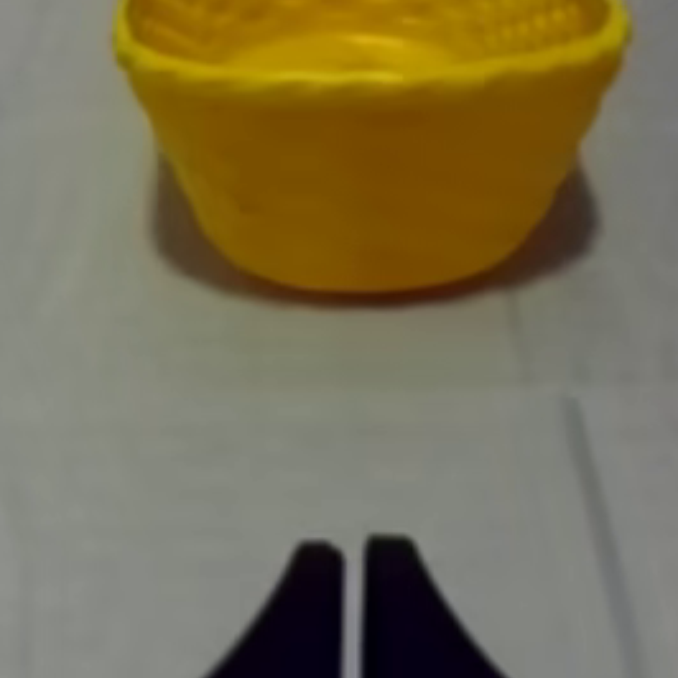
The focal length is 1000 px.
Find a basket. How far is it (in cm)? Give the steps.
Position in the image: (373, 161)
Endpoints: (138, 100), (602, 100)
Size in pixels = 602 − 138 = 464 px
Physical size ≈ 15.4 cm
Depth = focal length × physical size ÷ size in pixels = 1000 × 15.4 ÷ 464 = 33.2 cm
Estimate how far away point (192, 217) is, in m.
0.392
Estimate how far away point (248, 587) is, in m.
0.286
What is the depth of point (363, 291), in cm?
36.4
